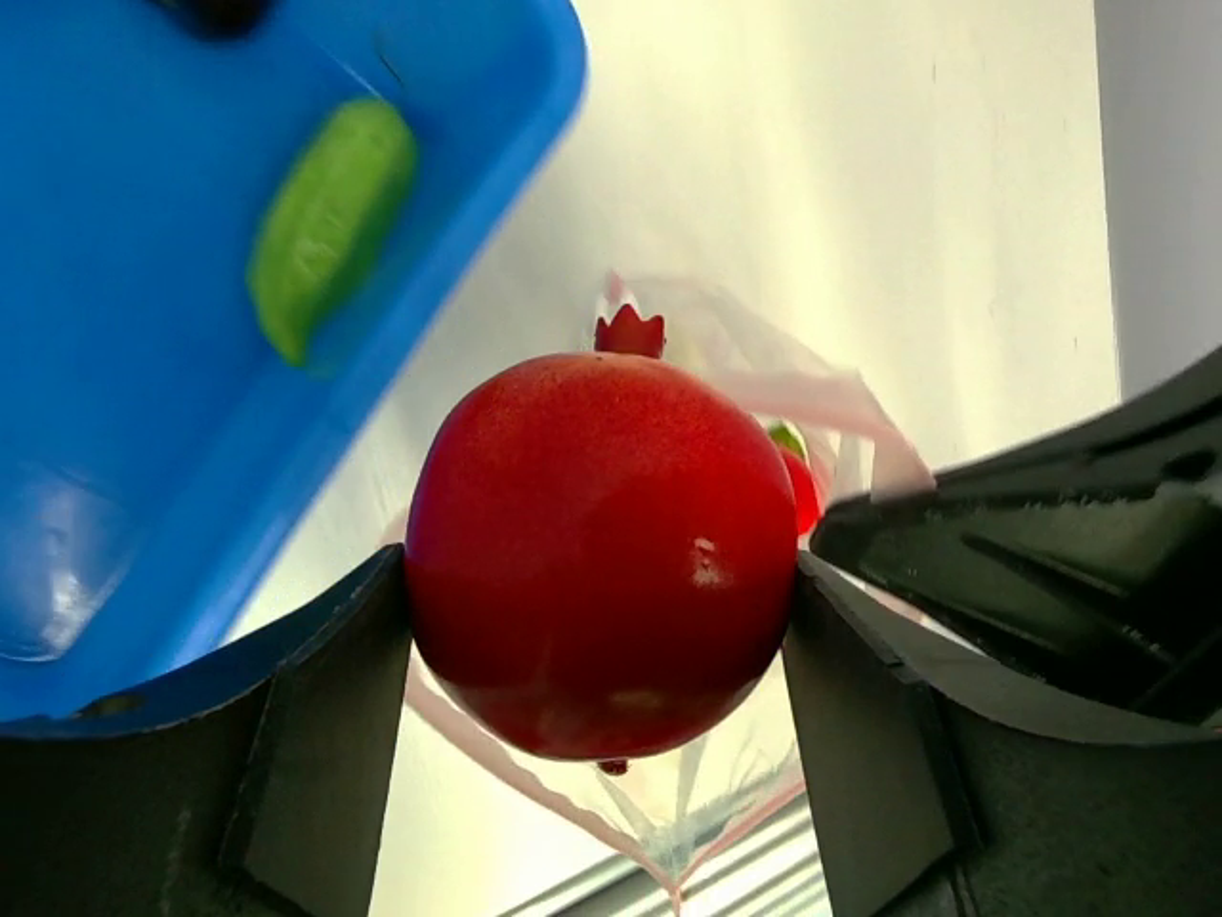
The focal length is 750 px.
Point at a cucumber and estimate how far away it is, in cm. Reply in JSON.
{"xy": [329, 220], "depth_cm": 32.9}
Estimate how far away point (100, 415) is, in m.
0.335
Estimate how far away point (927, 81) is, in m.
0.567
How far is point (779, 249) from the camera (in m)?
0.512
